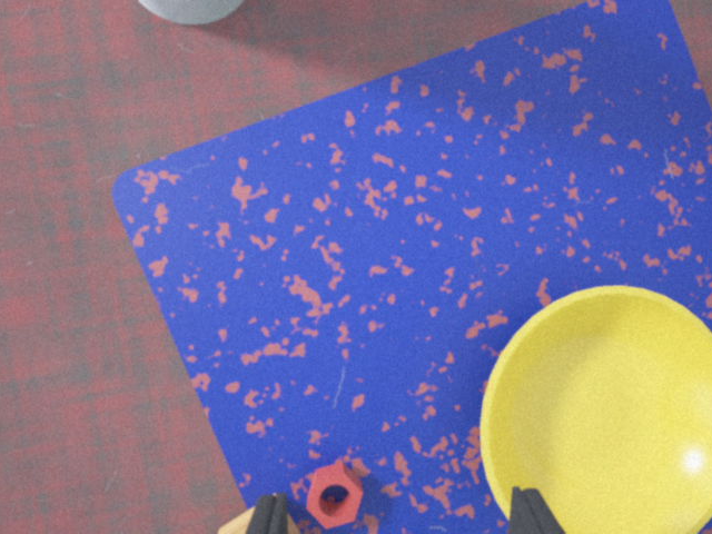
> Quick one: depth of the nut at (336, 510)? Report lengths in m. Reply in plain English.
0.176 m.
> i need the depth for the bowl at (614, 415)
Report lengths in m. Reply in plain English.
Roughly 0.186 m from the viewpoint.
> Can you estimate how far the bowl at (614, 415) is from the nut at (336, 510)? Report lengths in m. Reply in plain English.
About 0.125 m, straight-line.
> How far off is pixel (284, 37) from whoever took this picture? Report lengths in m. Reply in plain English.
About 0.184 m.
> How far away from the viewer does pixel (633, 235) sit? Report lengths in m. Reply in plain English.
It's roughly 0.192 m from the lens.
> Quick one: depth of pixel (328, 83)? Report lengths in m. Reply in plain English.
Around 0.185 m.
> How far off is pixel (274, 316) from whoever took this picture? Report lengths in m. Reply in plain English.
Approximately 0.181 m.
> Estimate depth: pixel (298, 398). Report lengths in m. Reply in plain English.
Somewhere near 0.181 m.
